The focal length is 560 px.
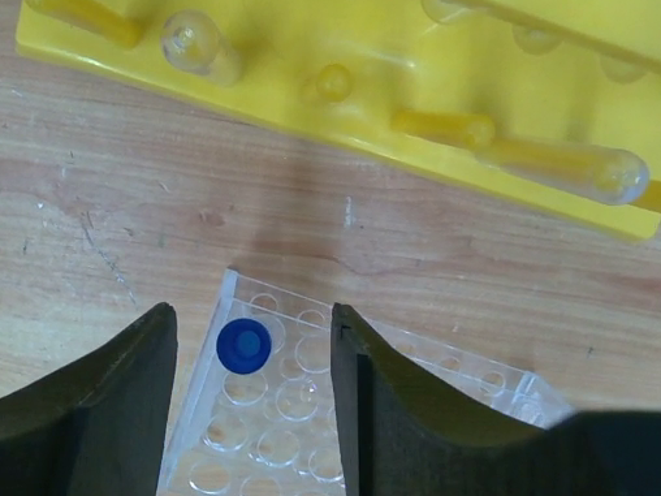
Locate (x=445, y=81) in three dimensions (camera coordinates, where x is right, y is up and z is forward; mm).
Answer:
(38, 56, 191)

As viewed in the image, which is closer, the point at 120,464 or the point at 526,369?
the point at 120,464

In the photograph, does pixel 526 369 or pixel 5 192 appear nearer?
pixel 5 192

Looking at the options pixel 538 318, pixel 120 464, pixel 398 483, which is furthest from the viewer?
pixel 538 318

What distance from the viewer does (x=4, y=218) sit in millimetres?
197

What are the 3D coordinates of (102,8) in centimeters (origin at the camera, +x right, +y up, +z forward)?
(-5.9, 6.2, 13.8)

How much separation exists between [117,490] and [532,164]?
5.00 inches

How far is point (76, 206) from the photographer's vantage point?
0.199m

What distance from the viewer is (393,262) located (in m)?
0.217

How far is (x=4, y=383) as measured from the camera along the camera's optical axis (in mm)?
212

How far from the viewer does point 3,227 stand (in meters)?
0.198

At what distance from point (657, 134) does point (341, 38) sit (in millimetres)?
114

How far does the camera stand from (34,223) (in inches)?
7.82

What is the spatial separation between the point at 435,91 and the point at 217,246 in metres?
0.095

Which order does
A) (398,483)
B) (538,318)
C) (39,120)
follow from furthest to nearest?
(538,318) > (39,120) > (398,483)

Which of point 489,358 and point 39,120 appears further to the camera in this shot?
point 489,358

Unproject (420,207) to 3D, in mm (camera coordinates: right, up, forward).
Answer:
(33, 15, 213)

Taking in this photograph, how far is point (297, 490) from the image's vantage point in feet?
0.774

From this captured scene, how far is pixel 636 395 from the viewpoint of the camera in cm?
24.1

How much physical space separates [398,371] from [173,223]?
13.1 centimetres

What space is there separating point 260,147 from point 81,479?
14.7 cm

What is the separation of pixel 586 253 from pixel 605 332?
35 mm

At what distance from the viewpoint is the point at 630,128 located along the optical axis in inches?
7.90
